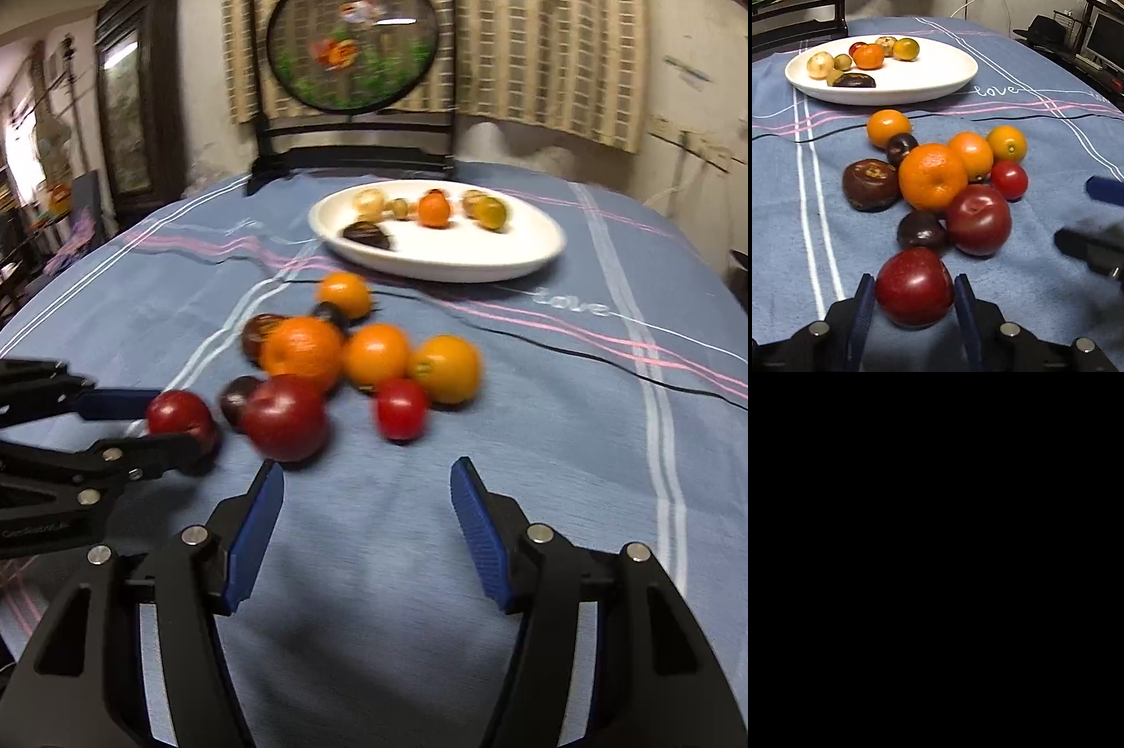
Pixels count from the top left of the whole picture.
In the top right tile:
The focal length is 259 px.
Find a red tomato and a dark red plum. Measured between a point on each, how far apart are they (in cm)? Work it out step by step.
Red tomato: at (1009, 179), depth ≈ 17.9 cm
Dark red plum: at (914, 288), depth ≈ 10.8 cm
Difference across the image ≈ 9.0 cm
Depth difference = 17.9 − 10.8 = 7.1 cm
Total distance = √(difference across the image² + depth difference²) = √(9.0² + 7.1²) = 11.5 cm
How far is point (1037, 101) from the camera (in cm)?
29.7
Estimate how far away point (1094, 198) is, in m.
0.149
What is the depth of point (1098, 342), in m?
0.118
